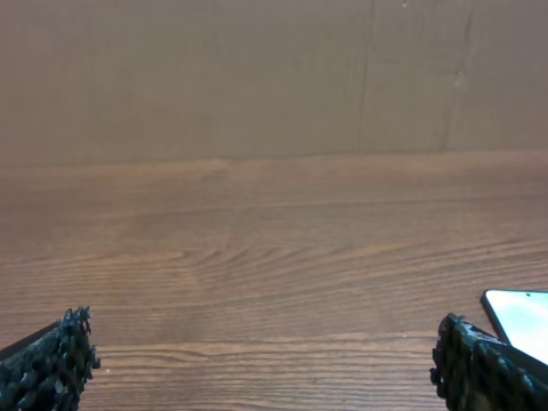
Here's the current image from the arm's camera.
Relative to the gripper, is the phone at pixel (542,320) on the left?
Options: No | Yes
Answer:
No
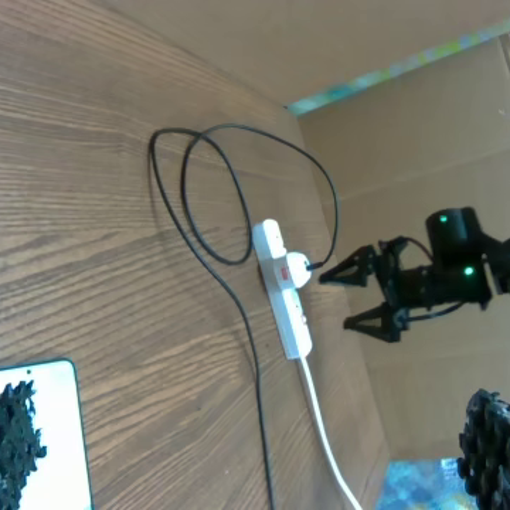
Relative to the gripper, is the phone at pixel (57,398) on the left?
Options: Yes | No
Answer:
Yes
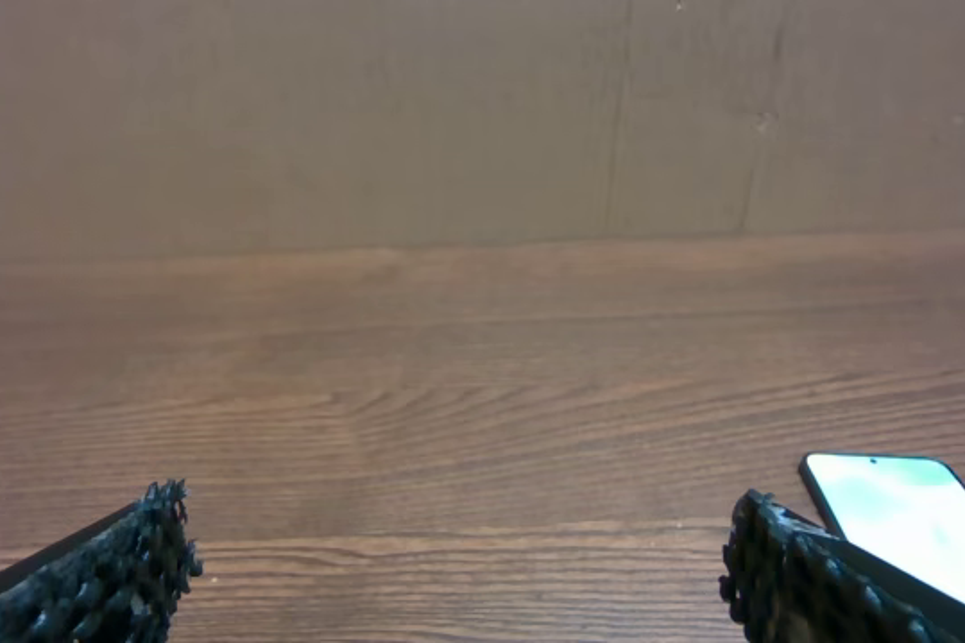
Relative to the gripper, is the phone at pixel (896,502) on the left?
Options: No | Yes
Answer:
No
